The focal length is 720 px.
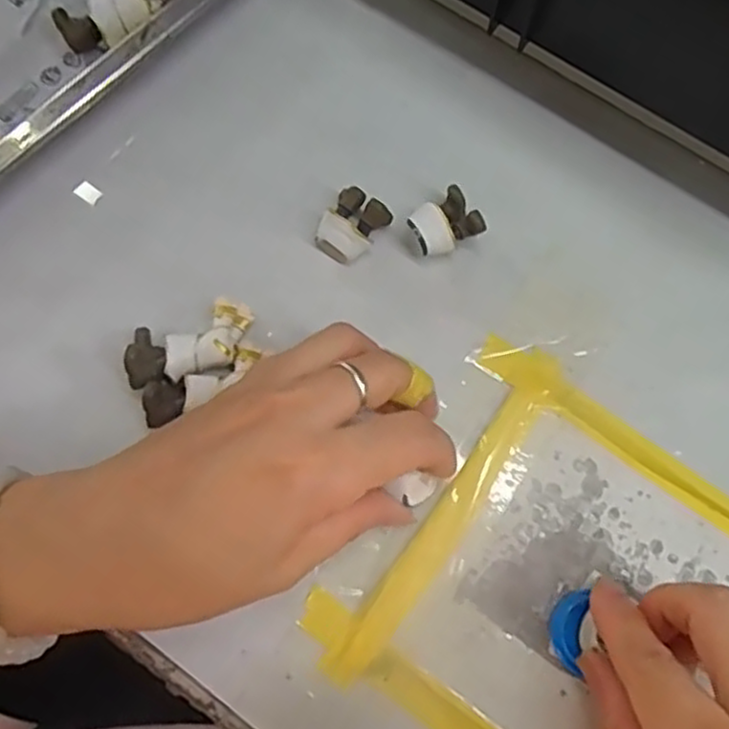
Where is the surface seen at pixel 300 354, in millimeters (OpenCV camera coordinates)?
(-21, -4, 242)

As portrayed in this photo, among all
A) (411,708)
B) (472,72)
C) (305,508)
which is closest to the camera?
(305,508)

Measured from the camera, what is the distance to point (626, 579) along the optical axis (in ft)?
0.89

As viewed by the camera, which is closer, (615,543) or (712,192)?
(615,543)

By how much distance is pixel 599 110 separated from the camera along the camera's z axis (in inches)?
12.41

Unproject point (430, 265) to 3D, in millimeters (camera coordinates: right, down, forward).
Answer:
(29, -42, 300)

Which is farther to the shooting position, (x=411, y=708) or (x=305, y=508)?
(x=411, y=708)

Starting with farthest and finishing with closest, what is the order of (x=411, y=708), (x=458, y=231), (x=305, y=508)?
(x=458, y=231) → (x=411, y=708) → (x=305, y=508)

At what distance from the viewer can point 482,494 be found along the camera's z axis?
0.906 ft

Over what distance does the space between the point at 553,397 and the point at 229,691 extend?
0.16 metres

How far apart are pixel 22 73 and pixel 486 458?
0.856 ft

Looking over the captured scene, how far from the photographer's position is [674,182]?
0.31m

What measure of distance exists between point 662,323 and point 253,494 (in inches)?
7.31

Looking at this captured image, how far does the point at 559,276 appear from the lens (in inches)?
11.78

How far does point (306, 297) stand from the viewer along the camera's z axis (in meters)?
0.30

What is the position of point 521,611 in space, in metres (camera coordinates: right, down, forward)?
(0.058, 0.090, 0.267)

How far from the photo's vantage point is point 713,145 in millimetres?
307

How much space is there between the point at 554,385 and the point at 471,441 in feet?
0.13

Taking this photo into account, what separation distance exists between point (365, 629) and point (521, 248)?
0.16 meters

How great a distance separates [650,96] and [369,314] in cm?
16.0

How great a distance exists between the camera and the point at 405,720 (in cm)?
26.0

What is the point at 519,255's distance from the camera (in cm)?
30.2

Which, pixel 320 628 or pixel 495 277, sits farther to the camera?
pixel 495 277
